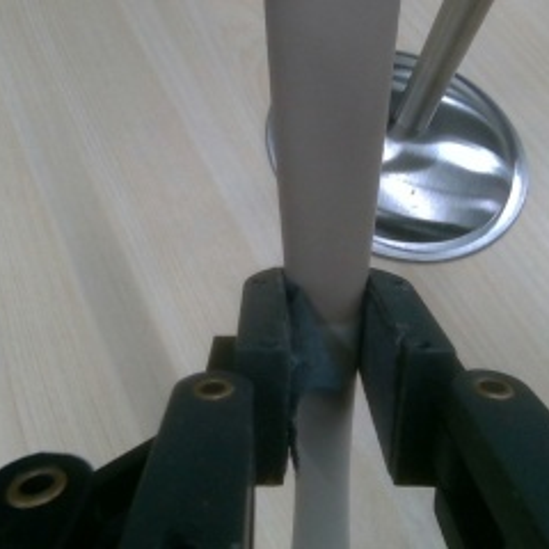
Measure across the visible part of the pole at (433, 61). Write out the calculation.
Physical span ≈ 1.7 cm
Endpoints: (421, 55), (454, 72)
Apparent span = √((454 - 421)² + (72 - 55)²) = 37 px
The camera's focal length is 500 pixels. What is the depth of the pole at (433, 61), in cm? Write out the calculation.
Distance = focal length · physical span / apparent span = 500 · 1.7 / 37 = 23.0 cm
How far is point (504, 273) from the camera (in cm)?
25.2
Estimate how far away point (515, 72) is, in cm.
31.8
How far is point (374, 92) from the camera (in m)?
0.06
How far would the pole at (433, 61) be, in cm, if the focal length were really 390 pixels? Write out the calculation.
Distance = focal length · physical span / apparent span = 390 · 1.7 / 37 = 17.9 cm
